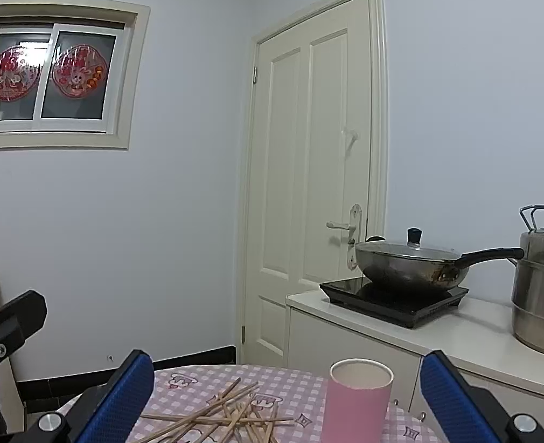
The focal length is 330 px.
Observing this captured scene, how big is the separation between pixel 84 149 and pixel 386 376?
5.302 ft

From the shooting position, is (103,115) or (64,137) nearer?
(64,137)

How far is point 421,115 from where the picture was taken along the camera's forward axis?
1.042 meters

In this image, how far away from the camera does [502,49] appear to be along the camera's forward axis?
77.7cm

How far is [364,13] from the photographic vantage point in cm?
121.7

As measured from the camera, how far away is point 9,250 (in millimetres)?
1225

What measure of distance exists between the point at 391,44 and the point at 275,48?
78.8cm

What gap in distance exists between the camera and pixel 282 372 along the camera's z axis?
0.562 meters

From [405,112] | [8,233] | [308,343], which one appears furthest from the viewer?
[8,233]

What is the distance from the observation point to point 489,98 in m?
0.836

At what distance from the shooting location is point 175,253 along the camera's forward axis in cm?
174.6

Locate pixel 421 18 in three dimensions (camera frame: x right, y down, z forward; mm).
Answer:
(549, -793, 1006)

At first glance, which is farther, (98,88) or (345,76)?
(98,88)

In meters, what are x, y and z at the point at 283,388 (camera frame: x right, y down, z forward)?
(0.018, 0.275, 0.503)

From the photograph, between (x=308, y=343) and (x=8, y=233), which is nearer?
(x=308, y=343)

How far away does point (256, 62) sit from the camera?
1853mm

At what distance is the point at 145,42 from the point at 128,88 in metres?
0.293

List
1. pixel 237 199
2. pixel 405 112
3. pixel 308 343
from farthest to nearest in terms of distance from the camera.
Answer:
pixel 237 199 → pixel 405 112 → pixel 308 343

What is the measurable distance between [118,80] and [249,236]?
115.7cm

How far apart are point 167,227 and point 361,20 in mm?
1391

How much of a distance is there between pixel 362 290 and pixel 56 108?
5.445ft

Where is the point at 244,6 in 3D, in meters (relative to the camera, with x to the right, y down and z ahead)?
(-0.192, -1.441, 1.886)

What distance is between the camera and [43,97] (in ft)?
4.415
